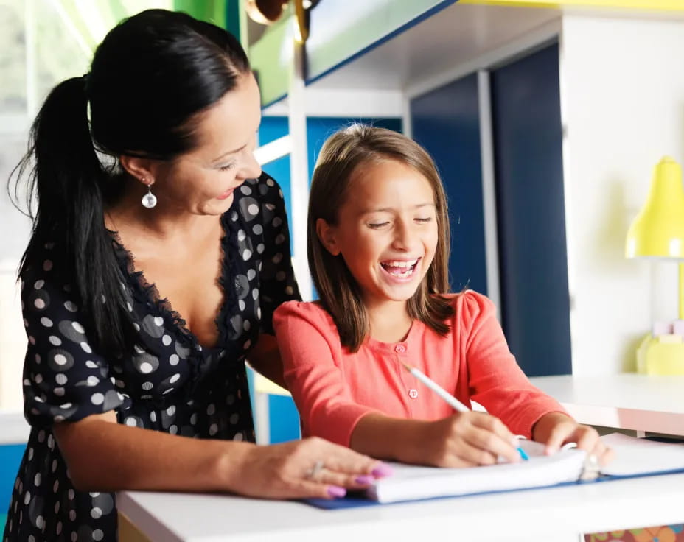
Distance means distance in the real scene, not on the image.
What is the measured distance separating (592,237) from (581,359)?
308 millimetres

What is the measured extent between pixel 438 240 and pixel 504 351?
0.62 feet

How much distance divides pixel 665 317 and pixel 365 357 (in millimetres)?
1423

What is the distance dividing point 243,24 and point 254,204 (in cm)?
211

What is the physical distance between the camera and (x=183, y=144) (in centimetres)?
111

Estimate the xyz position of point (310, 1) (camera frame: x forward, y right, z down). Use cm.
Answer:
(272, -9, -76)

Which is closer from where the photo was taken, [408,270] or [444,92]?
[408,270]

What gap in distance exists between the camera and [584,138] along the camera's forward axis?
8.00 ft

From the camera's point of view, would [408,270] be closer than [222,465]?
No

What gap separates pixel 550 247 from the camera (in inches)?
106

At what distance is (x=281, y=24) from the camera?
290 centimetres

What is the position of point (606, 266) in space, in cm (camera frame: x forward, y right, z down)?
(244, 67, -1)

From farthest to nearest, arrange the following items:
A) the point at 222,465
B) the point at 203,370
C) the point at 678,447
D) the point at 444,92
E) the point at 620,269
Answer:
the point at 444,92
the point at 620,269
the point at 203,370
the point at 678,447
the point at 222,465

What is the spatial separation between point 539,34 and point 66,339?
1820mm

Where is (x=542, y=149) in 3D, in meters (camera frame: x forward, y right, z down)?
(2.71, 0.56, -0.34)

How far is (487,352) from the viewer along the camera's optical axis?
1.31 m

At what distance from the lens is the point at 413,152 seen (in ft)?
4.47

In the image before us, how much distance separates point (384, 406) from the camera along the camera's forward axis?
1.28m

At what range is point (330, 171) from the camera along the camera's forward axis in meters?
1.39

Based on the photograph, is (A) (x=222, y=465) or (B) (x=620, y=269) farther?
(B) (x=620, y=269)

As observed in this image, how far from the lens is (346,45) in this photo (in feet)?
8.13

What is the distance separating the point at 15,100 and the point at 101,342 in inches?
106

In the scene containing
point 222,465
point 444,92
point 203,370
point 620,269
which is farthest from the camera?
point 444,92
